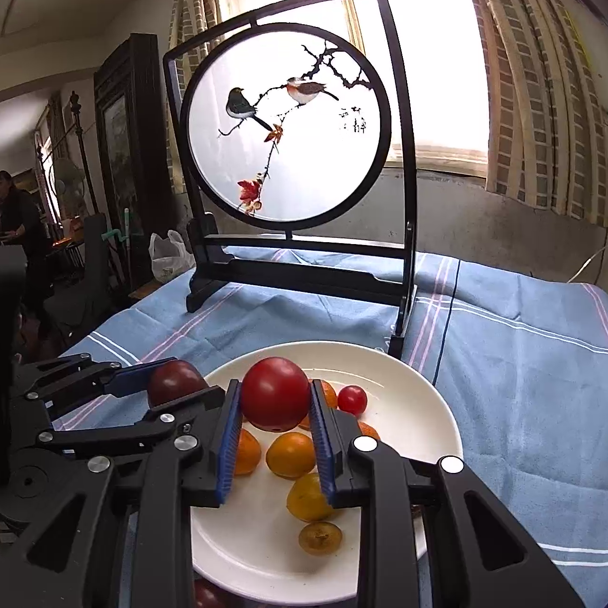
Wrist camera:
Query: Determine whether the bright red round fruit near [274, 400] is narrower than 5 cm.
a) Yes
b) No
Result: a)
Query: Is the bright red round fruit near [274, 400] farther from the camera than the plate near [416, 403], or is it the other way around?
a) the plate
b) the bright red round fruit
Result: a)
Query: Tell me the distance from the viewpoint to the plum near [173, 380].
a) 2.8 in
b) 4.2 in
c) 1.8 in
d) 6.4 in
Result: d)
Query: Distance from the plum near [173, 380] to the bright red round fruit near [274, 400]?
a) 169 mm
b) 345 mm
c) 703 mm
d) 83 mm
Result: d)
